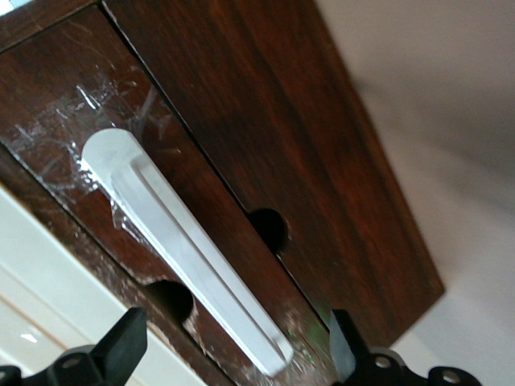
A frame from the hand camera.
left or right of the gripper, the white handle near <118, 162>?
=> left
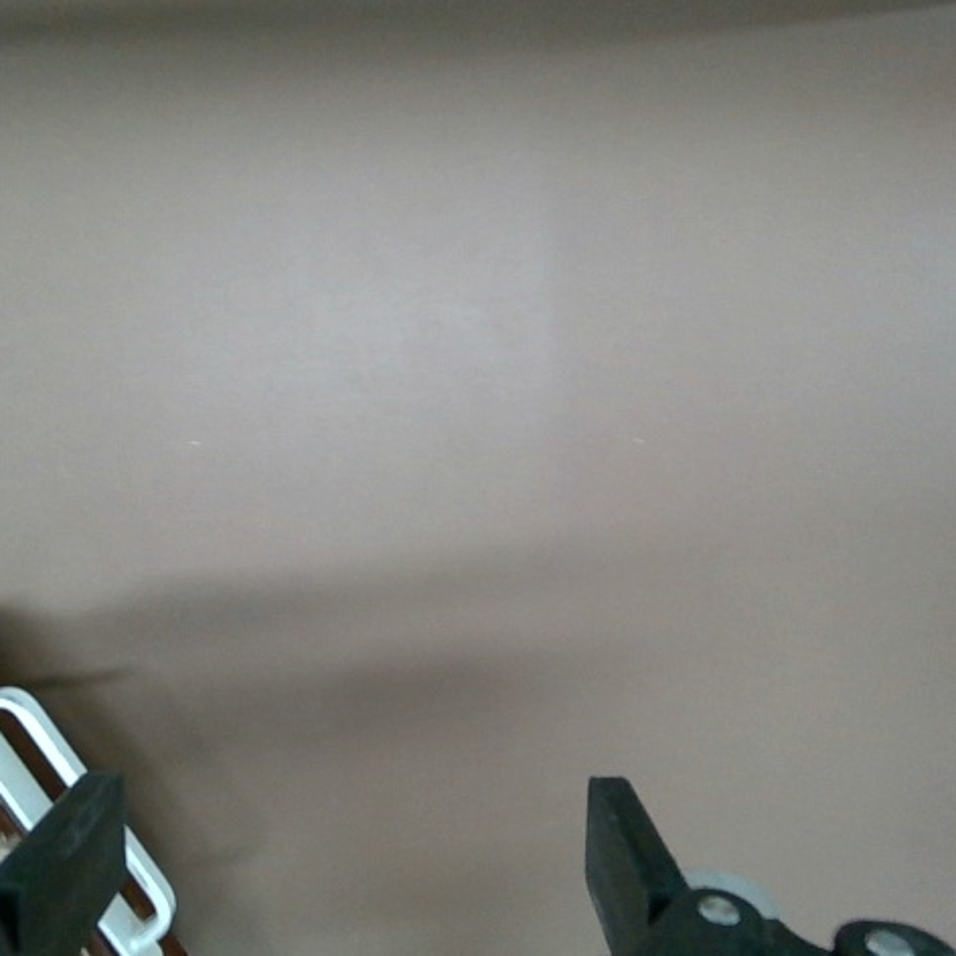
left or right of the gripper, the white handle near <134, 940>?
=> left
